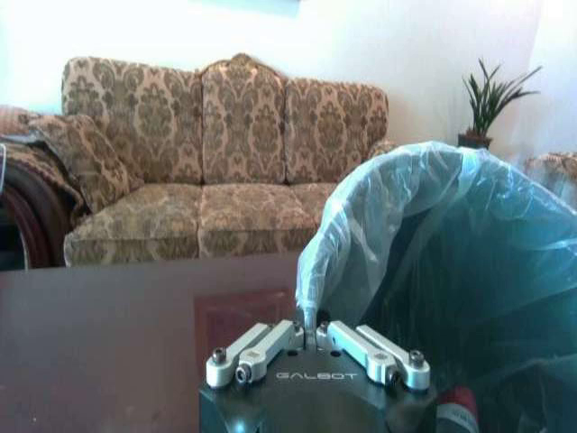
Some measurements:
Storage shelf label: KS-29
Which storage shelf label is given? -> The storage shelf label is KS-29.
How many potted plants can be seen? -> Just one
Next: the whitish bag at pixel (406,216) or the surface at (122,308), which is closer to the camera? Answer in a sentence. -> The whitish bag at pixel (406,216) is in front.
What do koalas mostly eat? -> Eucalyptus leaves
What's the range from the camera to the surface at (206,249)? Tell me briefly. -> Close to 133 cm.
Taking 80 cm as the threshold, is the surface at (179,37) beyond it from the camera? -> yes
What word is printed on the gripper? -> GALBOT
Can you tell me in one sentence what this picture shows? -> A robot gripper is next to a bin lined with a translucent plastic bag, with a patterned sofa and a potted plant in the background.
